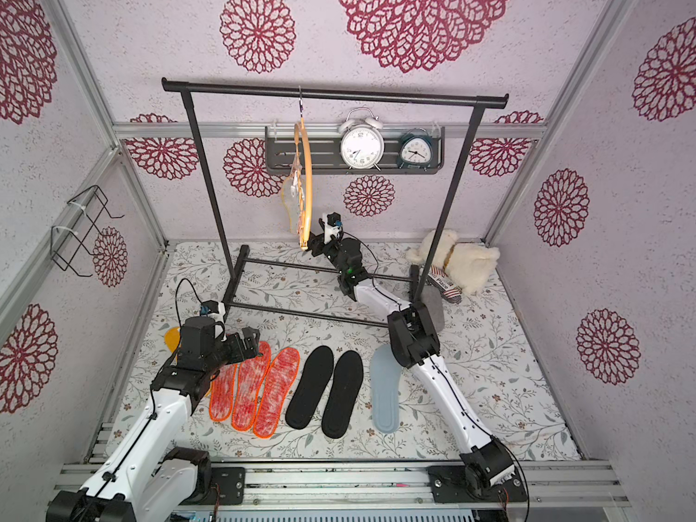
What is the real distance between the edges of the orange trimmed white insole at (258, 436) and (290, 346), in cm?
24.0
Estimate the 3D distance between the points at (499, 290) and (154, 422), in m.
1.04
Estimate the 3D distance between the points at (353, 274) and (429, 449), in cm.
47.1
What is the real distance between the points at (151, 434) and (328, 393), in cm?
48.5
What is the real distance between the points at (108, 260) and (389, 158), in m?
0.83
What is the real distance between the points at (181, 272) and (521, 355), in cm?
106.3
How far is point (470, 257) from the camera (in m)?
1.07
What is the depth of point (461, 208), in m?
1.19
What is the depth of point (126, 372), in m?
0.95
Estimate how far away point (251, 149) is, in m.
1.01
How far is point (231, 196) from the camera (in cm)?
113.0
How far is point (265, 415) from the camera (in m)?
0.85
